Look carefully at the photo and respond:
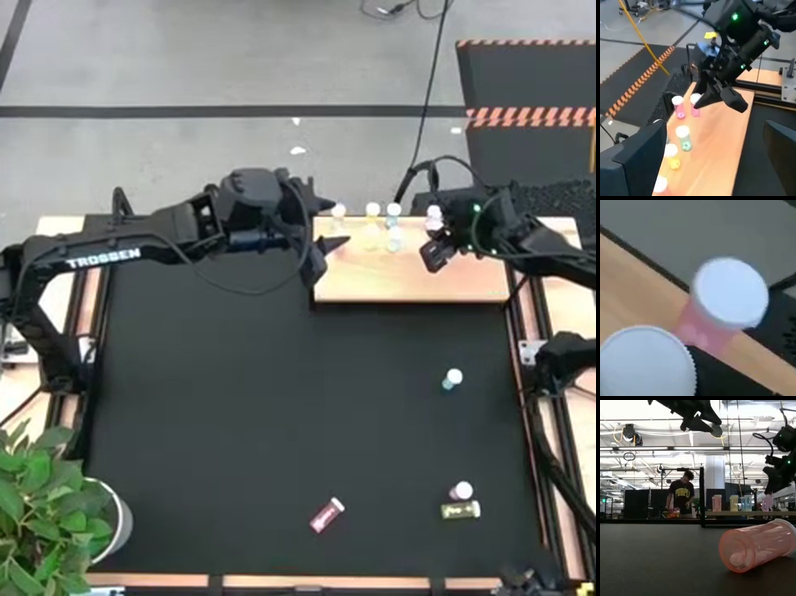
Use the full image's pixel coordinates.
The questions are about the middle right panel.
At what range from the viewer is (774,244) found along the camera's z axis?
1470 millimetres

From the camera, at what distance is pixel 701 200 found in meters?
1.479

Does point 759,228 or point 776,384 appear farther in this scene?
point 759,228

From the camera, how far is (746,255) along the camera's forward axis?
1410mm

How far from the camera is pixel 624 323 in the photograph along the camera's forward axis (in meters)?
0.187

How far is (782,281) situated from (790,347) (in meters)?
0.448

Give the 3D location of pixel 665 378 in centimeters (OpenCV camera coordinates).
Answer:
(-0.8, 2.0, 9.2)

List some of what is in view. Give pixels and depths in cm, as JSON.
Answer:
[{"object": "pink bottle", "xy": [645, 379], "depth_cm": 9.0}]

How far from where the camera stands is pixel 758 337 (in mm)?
579

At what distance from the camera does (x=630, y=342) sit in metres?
0.094

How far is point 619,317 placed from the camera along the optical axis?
18.8 centimetres

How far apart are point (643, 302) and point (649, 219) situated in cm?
122.4

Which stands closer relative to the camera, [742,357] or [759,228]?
[742,357]

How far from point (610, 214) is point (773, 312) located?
0.907 m

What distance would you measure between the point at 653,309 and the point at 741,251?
1.245 metres

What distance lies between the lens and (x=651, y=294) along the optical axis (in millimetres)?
198

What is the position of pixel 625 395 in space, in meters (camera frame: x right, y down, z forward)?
(-0.017, 0.023, 0.087)
